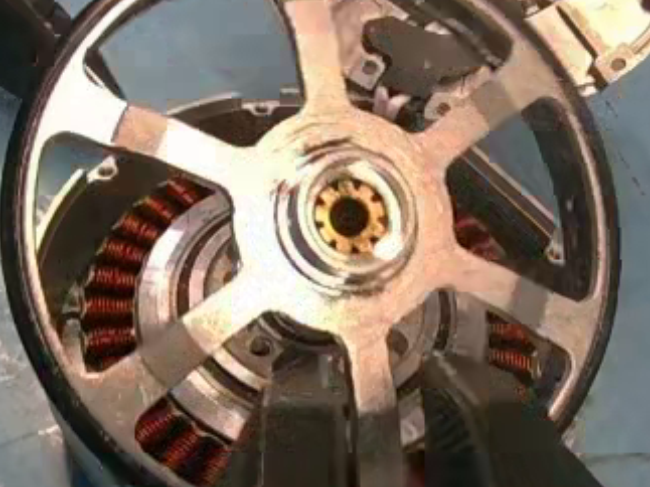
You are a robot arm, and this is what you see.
How far away does the spoked rotor at pixel (x=198, y=151) sit from the point where this was shot?
Options: 17.9 centimeters | 10.3 centimeters
10.3 centimeters
I need to know if the spot at pixel (x=188, y=266) is closer than 9 centimeters to the camera.
Options: Yes | No
No
Depth estimate for the spot at pixel (x=272, y=435), please.
Options: 7.7 centimeters | 4.6 centimeters
7.7 centimeters
Depth check: is the spot at pixel (x=188, y=459) in front of the spot at pixel (x=252, y=141) from the camera's point of view?
Options: Yes | No
Yes
Pick the farther one: the spot at pixel (x=530, y=441) or the spot at pixel (x=254, y=168).
Options: the spot at pixel (x=254, y=168) | the spot at pixel (x=530, y=441)
the spot at pixel (x=254, y=168)
Depth to the spot at pixel (x=455, y=345), please.
Options: 6.0 centimeters | 18.9 centimeters | 10.7 centimeters | 3.4 centimeters
10.7 centimeters
